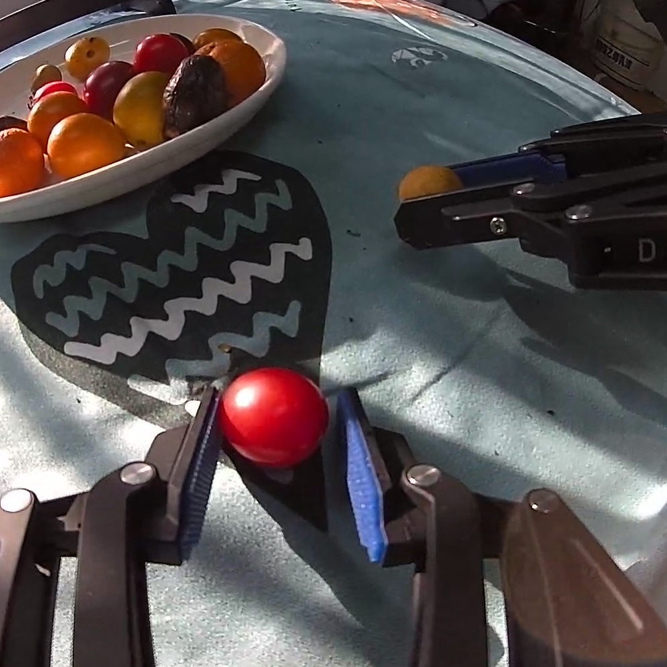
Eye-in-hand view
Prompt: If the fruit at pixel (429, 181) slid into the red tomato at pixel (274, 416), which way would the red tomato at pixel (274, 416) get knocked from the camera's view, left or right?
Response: left

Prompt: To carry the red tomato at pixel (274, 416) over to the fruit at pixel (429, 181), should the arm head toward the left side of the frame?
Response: no

